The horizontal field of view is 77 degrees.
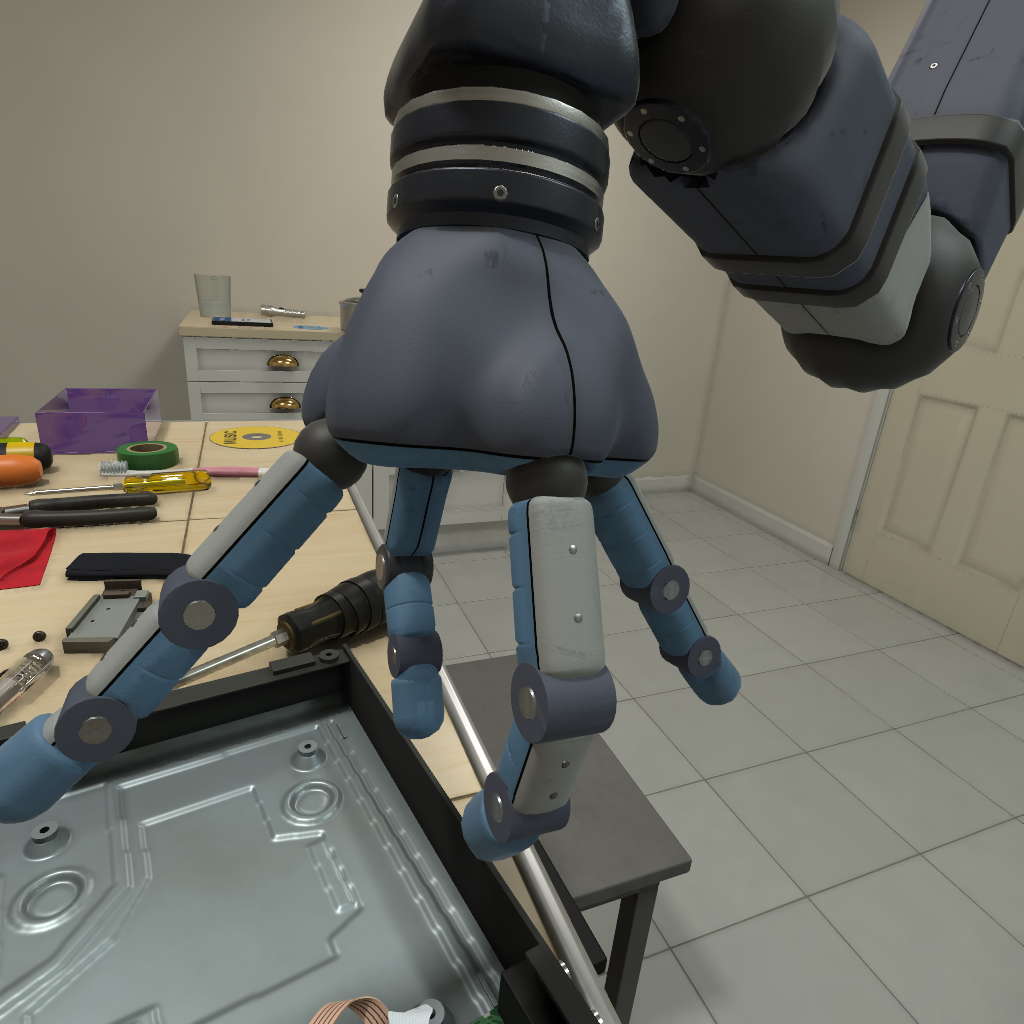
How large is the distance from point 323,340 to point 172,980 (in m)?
2.162

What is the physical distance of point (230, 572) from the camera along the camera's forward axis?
154 mm

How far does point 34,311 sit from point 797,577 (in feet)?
10.443

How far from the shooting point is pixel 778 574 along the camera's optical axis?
109.23 inches

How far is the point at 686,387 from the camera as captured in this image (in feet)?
11.597

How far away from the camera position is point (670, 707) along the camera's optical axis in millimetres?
1848

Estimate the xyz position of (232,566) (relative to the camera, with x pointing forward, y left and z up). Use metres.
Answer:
(0.155, 0.068, -0.013)

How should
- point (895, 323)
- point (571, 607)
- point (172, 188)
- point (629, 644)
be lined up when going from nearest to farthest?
point (571, 607)
point (895, 323)
point (629, 644)
point (172, 188)

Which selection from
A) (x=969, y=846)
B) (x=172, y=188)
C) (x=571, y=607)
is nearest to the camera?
(x=571, y=607)

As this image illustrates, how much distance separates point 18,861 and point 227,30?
285.1 cm

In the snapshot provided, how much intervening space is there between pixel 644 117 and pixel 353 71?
9.275 feet

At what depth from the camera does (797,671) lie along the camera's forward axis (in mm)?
2074

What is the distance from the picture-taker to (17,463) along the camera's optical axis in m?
0.638

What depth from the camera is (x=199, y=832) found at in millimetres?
281

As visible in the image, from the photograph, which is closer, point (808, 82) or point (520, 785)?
point (520, 785)

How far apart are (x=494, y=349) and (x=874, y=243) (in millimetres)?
186

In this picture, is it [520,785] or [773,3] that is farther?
[773,3]

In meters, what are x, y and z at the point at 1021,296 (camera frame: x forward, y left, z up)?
(2.125, -1.692, 0.715)

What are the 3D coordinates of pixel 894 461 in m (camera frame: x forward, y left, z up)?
(2.583, -1.544, 0.204)

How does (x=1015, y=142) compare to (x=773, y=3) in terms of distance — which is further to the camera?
(x=1015, y=142)

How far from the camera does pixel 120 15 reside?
215.4 centimetres

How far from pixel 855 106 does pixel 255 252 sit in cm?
275.2

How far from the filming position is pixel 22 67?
2112mm
